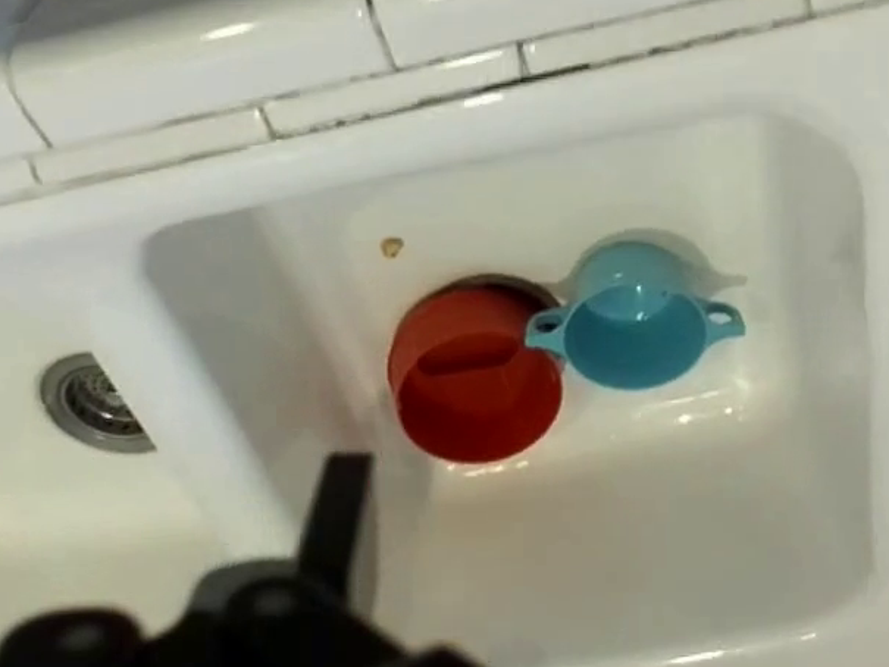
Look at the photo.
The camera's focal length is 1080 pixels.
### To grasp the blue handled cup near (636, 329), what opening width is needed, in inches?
roughly 4 inches

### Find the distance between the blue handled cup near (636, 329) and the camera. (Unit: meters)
roughly 0.76 meters

